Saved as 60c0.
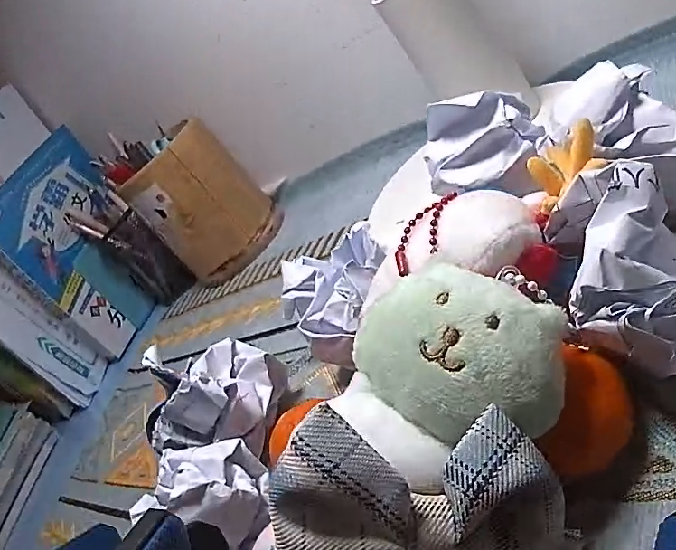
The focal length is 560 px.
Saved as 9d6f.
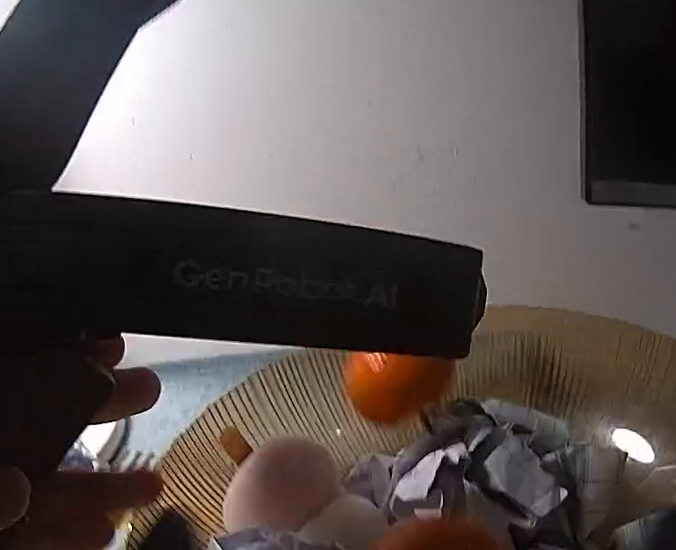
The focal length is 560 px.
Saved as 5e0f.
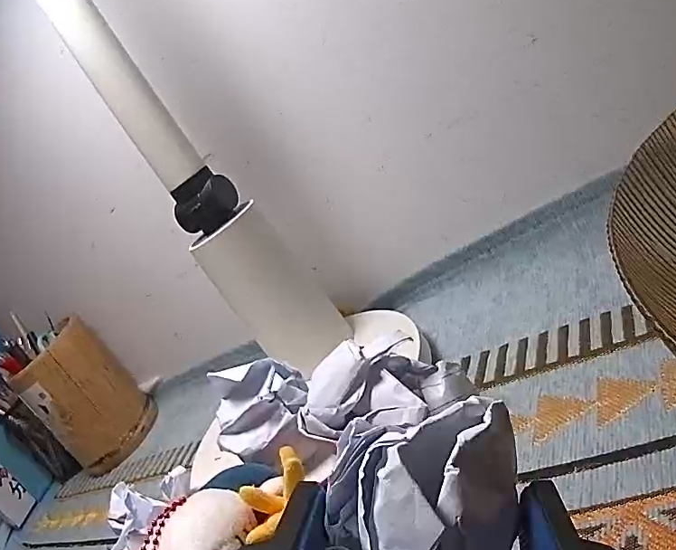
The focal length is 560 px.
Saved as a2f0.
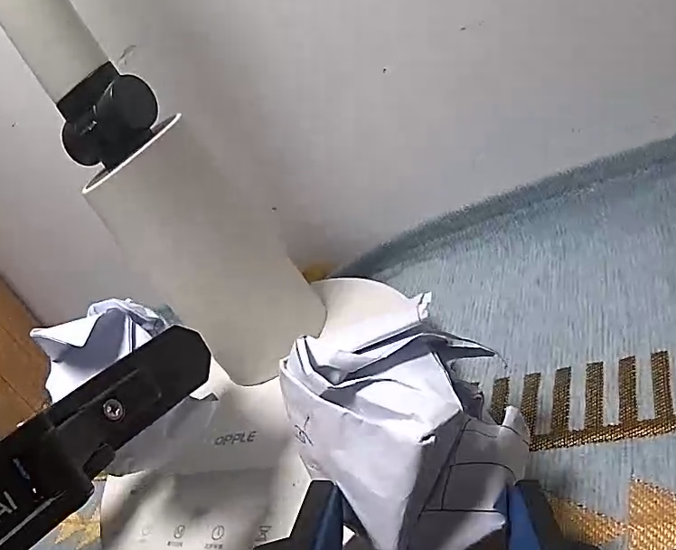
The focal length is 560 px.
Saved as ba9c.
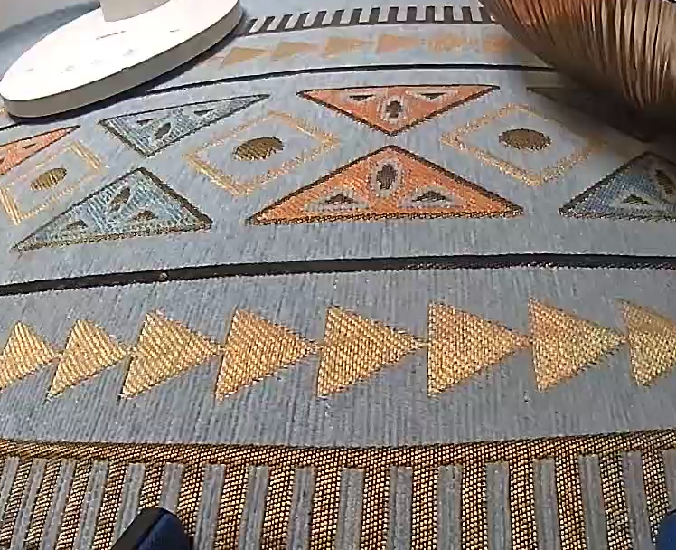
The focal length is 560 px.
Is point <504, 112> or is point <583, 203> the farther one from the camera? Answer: Point <504, 112>
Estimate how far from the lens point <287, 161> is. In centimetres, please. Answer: 28.7 centimeters
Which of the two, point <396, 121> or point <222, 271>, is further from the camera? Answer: Point <396, 121>
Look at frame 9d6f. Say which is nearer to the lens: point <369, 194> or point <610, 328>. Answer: Point <610, 328>
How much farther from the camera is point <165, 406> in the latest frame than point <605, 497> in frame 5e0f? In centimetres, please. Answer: 3.1 centimeters
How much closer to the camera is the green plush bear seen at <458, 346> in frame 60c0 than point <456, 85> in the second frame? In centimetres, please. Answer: 17.5 centimeters
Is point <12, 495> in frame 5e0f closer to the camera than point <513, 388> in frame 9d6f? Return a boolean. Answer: False
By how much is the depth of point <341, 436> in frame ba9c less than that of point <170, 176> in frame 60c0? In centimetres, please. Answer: 24.2 centimeters
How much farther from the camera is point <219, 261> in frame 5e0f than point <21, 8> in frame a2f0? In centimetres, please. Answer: 14.4 centimeters
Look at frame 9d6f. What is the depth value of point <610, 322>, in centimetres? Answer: 26.2 centimeters
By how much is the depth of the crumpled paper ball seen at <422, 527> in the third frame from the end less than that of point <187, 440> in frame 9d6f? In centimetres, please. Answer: 12.8 centimeters
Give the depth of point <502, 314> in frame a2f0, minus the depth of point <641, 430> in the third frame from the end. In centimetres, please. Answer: 3.0 centimeters
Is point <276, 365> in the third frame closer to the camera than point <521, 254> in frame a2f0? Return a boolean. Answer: False
